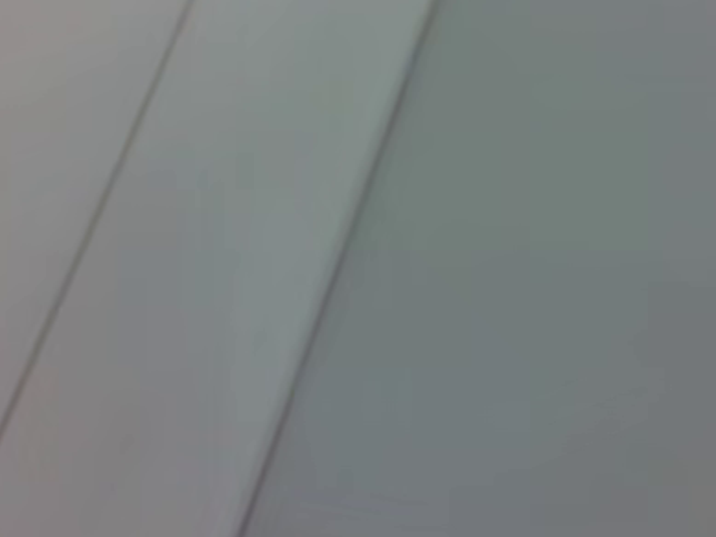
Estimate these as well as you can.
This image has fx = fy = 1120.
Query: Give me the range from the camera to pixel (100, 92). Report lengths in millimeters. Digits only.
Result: 528
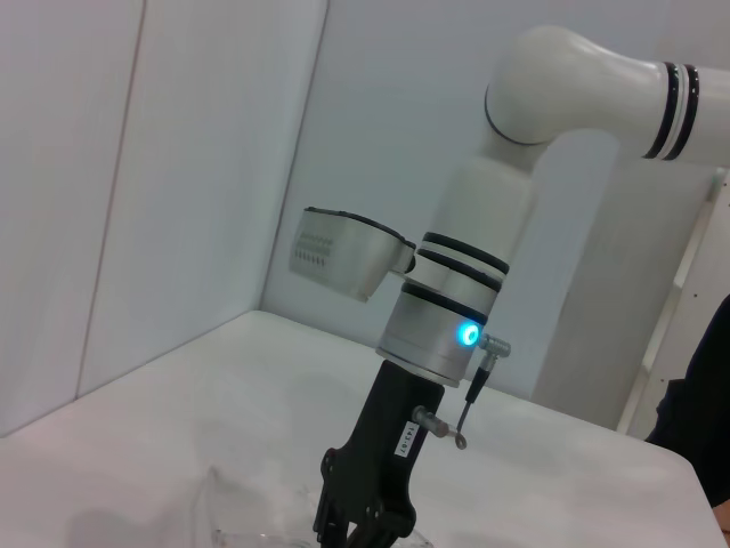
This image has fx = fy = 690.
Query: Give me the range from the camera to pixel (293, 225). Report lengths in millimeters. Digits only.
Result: 943
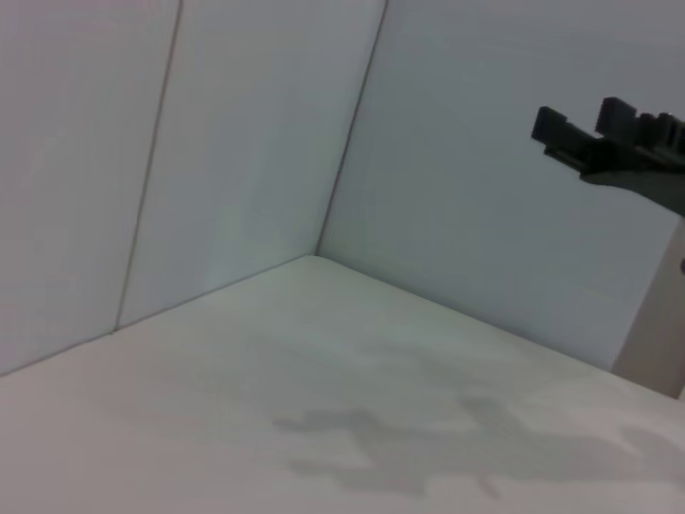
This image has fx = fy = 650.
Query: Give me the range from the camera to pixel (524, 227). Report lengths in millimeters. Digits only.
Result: 771
